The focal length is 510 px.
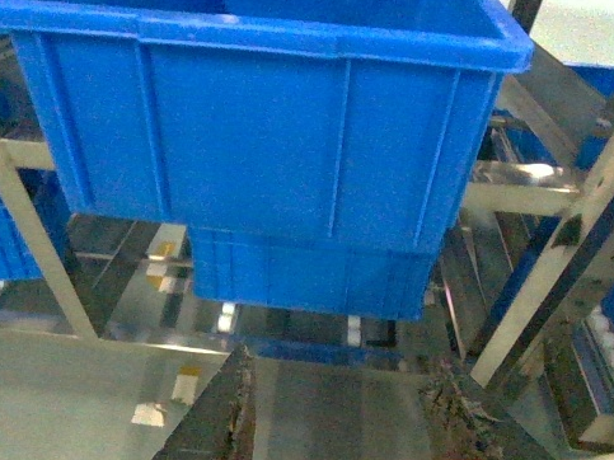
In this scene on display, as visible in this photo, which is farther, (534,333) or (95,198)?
(534,333)

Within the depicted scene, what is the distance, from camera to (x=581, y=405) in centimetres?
74.8

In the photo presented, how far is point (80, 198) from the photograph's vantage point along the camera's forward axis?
0.408 m

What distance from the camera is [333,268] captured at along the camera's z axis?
855mm

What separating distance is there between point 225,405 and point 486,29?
0.362m

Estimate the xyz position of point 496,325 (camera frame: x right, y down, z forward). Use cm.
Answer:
(27.8, 14.2, 75.1)

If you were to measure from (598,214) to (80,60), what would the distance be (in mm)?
531

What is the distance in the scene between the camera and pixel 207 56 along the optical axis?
32.4cm

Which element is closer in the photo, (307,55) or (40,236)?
(307,55)

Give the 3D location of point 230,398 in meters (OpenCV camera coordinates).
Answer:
(-0.012, 0.027, 0.079)

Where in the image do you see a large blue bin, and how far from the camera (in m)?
(258,98), 0.340 m

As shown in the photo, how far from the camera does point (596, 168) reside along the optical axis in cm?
52.2

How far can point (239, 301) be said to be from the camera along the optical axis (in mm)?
917

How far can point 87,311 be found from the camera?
2.643 feet

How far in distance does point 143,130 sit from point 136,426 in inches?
32.29

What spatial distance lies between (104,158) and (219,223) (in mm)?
100

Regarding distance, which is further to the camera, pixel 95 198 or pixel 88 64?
pixel 95 198

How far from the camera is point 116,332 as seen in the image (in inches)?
33.90
